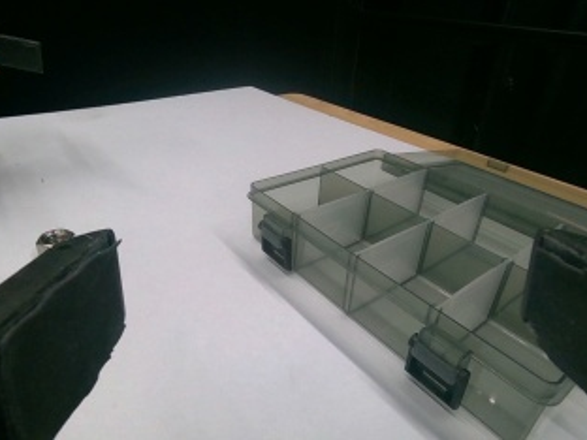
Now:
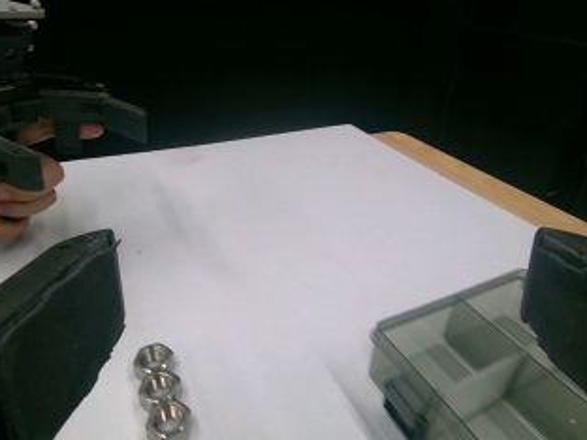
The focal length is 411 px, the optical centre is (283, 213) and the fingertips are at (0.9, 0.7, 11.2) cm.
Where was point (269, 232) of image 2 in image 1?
[172, 159]
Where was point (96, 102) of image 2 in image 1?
out of view
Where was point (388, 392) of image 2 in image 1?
[261, 231]
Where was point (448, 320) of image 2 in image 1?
[319, 185]
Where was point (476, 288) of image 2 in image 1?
[340, 162]
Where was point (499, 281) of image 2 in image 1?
[360, 158]
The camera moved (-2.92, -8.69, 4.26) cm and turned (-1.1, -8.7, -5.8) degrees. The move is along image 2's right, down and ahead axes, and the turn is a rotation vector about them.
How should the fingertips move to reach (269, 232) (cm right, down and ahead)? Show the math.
In image 1: (172, 159)
Lens distortion: small
Without the rotation = (172, 159) rotated by (1.1, 8.7, 5.8) degrees = (243, 145)
Parallax in y = 145 - 232 = -87 px
Pixels from centre = 145 - 213 = -68 px
Depth = (focal length · move down - pixels from centre · move ahead) / parallax = (411 · (-8.69) - (-68) · 4.26) / (-87) = (-3571.59 - (-289.68)) / (-87) = -3281.91 / (-87) = 37.7 cm
Right of the camera = (x - centre x) · depth / focal length = (269 - 283) · 37.7 / 411 = -1.3 cm
Down from the camera = (y - centre y) · depth / focal length = (232 - 213) · 37.7 / 411 = 1.7 cm
Offset = (right, down, depth) - fingertips = (-1.3, 1.7, 37.7) - (0.9, 0.7, 11.2) = (-2.2, 1.0, 26.5) cm
Between the fingers? no
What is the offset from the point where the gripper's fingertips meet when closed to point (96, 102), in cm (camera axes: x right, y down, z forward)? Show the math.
In image 1: out of view, so can't triangulate
Depth by eye ≈ 30.6 cm
Right of the camera ≈ -14.0 cm
Down from the camera ≈ -8.4 cm
Offset = (right, down, depth) - fingertips = (-14.0, -8.4, 30.6) - (0.9, 0.7, 11.2) = (-14.9, -9.1, 19.4) cm
Between the fingers? no
